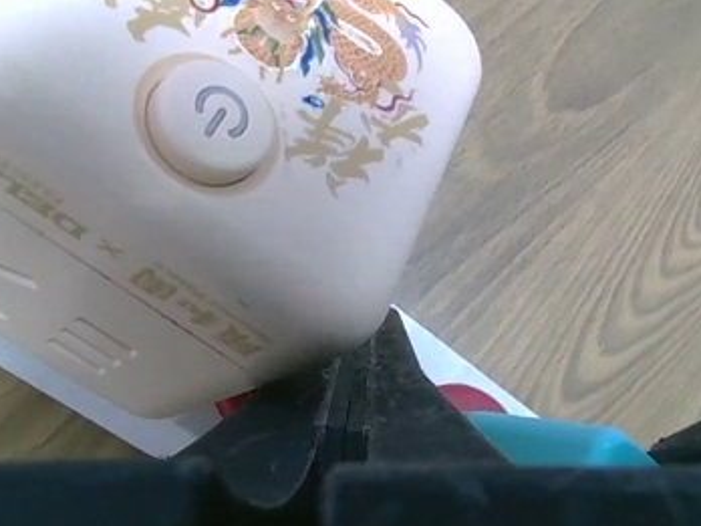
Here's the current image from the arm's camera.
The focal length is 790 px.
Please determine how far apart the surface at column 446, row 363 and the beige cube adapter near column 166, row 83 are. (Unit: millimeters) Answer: 104 mm
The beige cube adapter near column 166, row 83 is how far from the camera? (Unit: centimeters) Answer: 7.6 cm
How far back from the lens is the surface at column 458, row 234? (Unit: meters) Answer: 0.210 m
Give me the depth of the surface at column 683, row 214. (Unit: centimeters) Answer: 26.0 cm
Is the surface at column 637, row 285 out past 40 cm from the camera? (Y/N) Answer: N
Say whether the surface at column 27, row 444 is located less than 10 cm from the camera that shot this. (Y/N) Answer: N
